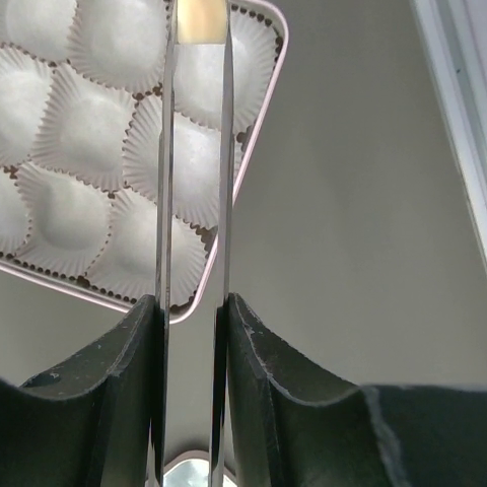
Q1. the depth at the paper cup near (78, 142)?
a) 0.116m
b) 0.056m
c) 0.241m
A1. c) 0.241m

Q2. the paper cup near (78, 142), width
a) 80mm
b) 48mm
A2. b) 48mm

